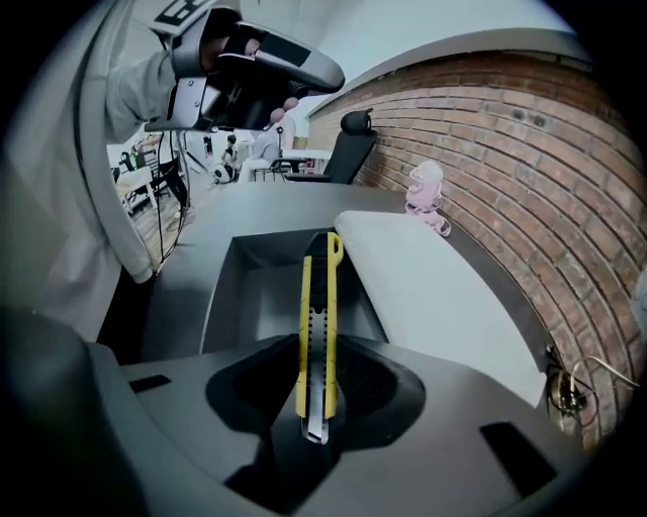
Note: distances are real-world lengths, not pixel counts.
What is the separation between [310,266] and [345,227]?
5.5 centimetres

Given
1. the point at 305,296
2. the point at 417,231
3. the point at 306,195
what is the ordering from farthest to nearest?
1. the point at 306,195
2. the point at 417,231
3. the point at 305,296

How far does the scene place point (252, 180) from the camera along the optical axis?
2315mm

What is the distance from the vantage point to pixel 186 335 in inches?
4.88

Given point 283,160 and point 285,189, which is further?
point 283,160

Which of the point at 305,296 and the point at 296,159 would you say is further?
the point at 296,159

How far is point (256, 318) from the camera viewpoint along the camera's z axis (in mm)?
149

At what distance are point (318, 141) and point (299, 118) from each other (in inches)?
60.87

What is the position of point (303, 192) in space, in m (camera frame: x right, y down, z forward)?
(-0.051, -0.204, 0.440)

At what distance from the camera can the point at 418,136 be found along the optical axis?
21.00 inches

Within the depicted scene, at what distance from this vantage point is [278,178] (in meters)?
2.851

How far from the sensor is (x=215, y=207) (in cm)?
32.8

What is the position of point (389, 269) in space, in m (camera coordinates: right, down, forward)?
(0.052, 0.007, 0.110)

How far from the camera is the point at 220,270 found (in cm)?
12.4

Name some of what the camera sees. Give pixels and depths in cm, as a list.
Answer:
- yellow utility knife [316,294]: 11.1 cm
- open box [248,304]: 15.8 cm

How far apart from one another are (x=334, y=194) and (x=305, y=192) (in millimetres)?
88

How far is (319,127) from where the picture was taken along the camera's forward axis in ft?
6.896

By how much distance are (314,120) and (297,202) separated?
10.675ft
